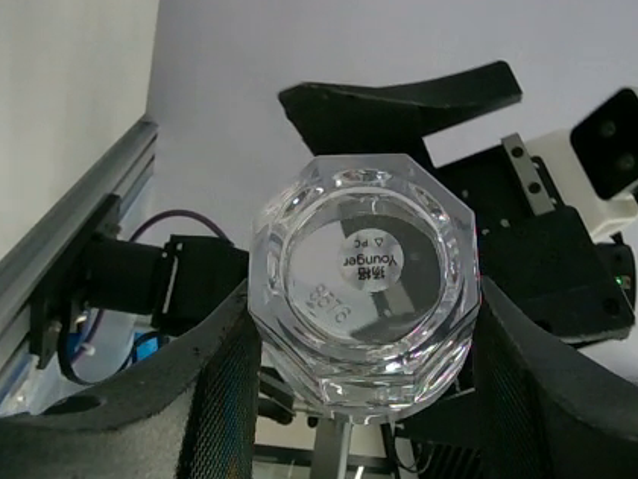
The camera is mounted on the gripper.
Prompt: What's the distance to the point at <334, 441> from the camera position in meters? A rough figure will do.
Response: 1.16 metres

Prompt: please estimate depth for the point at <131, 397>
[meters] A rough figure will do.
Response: 0.08 metres

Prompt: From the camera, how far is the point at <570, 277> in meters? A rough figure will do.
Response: 0.25 metres

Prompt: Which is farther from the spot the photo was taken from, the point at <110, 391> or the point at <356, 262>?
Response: the point at <356, 262>

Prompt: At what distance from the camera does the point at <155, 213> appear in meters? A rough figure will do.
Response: 0.86 metres

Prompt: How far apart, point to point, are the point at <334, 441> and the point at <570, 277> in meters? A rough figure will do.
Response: 0.99 metres

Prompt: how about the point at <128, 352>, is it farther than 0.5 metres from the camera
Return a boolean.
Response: true

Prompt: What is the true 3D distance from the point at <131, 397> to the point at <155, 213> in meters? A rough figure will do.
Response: 0.80 metres

